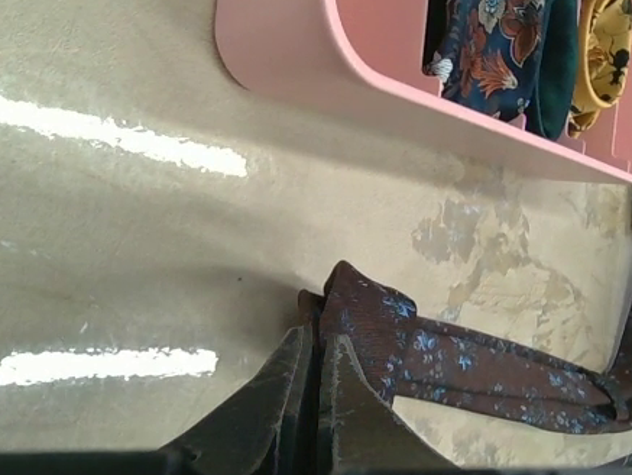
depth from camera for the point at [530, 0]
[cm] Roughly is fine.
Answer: About 24 centimetres from the camera.
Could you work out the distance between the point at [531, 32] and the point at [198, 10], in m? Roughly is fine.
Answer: Best guess: 0.14 metres.
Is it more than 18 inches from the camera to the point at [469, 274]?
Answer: No
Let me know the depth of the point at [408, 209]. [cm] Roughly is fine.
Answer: It's 31 centimetres away.
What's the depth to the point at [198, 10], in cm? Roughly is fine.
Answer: Approximately 23 centimetres.
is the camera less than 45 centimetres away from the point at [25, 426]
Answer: Yes
